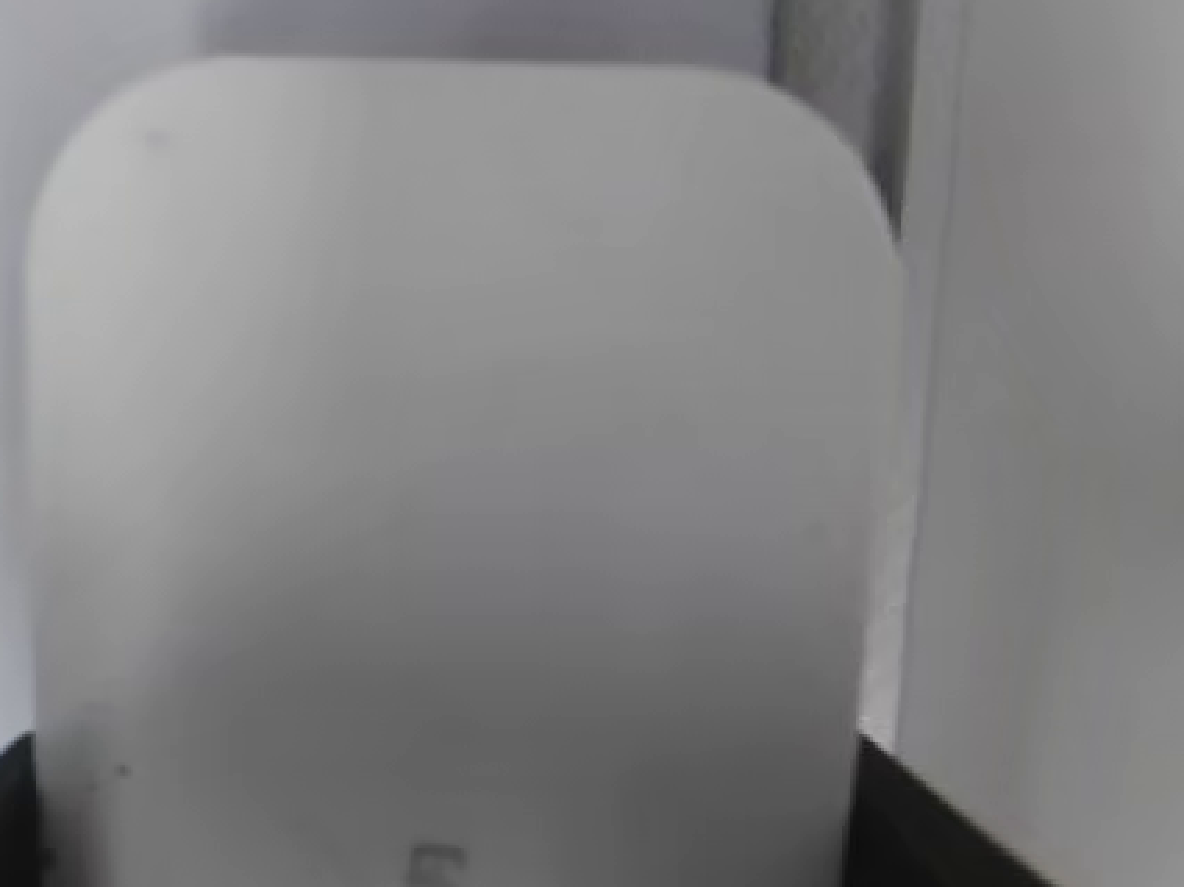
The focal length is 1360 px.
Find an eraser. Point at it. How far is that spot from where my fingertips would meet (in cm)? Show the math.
Where the fingertips would meet: at (429, 816), depth ≈ 12.1 cm
Eraser: at (451, 613), depth ≈ 9.5 cm
Forward = object depth − fingertip depth = 9.5 − 12.1 = -2.6 cm
Right of the fingertips ≈ 0.2 cm
Down from the fingertips ≈ -2.0 cm
Total distance = √(forward² + right² + down²) = √((-2.6)² + 0.2² + (-2.0)²) = 3.3 cm
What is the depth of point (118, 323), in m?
0.092
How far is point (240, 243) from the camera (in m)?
0.091
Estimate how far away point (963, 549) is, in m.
0.154
